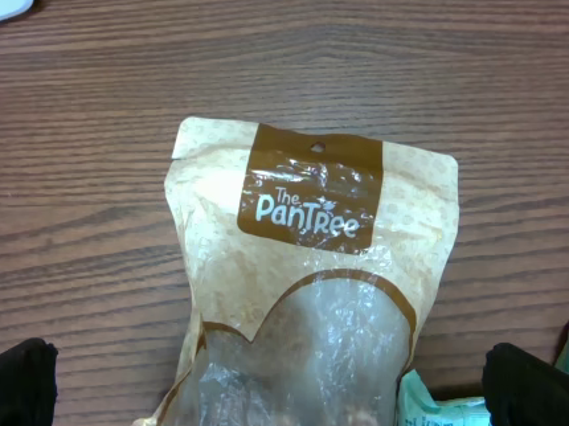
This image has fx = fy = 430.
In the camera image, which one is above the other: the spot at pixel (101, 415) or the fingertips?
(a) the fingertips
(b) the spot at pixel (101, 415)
a
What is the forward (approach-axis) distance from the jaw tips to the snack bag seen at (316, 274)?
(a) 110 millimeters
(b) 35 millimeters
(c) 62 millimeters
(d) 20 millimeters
a
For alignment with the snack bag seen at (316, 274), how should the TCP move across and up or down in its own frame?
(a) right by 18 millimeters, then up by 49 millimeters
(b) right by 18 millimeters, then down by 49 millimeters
b
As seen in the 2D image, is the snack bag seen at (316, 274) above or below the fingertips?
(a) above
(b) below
a
